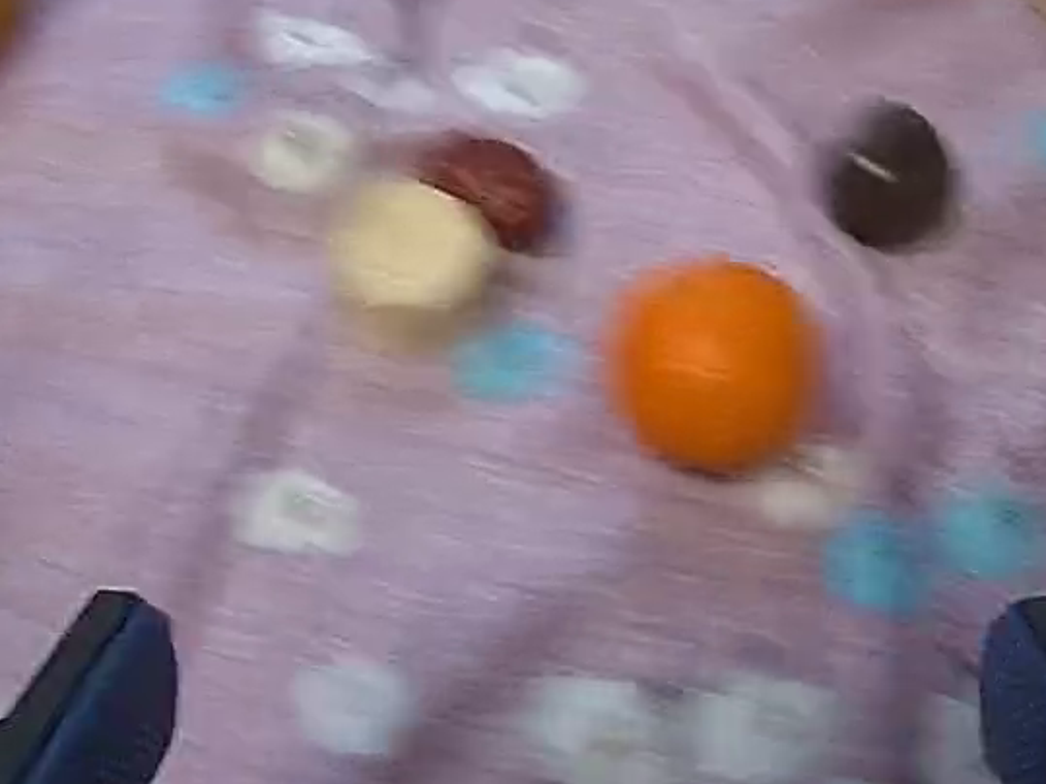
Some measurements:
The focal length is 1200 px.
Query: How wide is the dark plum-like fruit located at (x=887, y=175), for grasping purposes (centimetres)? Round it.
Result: Maybe 3 centimetres.
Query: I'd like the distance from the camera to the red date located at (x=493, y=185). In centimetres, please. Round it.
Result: I'd estimate 22 centimetres.
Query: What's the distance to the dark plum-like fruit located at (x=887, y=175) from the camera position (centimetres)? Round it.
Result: I'd say 22 centimetres.
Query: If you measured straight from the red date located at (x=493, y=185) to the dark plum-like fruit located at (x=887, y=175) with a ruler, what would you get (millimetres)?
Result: It's about 73 millimetres.
